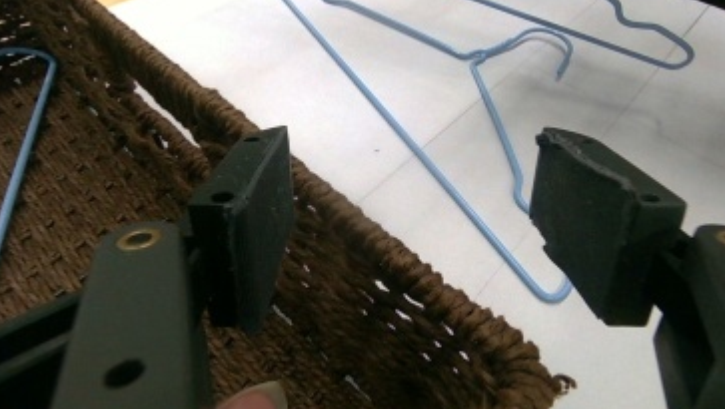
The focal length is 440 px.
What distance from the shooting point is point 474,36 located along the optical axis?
0.39m

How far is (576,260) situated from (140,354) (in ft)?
0.28

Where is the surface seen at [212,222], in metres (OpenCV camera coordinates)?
(-0.026, 0.003, 0.078)

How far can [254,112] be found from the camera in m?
0.32

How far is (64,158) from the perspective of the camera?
0.916 feet

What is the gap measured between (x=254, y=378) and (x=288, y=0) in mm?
335

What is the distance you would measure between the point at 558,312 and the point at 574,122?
165 millimetres

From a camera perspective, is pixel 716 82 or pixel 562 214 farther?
pixel 716 82

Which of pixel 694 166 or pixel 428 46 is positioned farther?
pixel 428 46

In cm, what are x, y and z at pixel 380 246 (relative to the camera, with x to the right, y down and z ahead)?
(0.5, 1.2, 12.3)

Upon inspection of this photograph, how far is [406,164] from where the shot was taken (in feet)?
0.97

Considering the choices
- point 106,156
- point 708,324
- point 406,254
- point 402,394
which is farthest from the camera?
point 106,156

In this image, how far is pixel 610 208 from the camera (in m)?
0.08

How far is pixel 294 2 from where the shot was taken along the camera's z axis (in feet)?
1.32

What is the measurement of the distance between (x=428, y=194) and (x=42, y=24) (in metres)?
0.26

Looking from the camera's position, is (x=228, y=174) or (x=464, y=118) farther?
(x=464, y=118)

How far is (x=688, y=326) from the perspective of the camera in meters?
0.07

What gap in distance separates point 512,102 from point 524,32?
96 millimetres

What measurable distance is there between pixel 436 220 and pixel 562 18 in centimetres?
28.7

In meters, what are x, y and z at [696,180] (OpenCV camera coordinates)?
(0.245, -0.018, 0.302)

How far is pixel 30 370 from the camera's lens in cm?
6.6

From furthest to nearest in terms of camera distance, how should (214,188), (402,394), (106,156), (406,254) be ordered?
(106,156)
(402,394)
(406,254)
(214,188)

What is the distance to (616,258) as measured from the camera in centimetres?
8.0
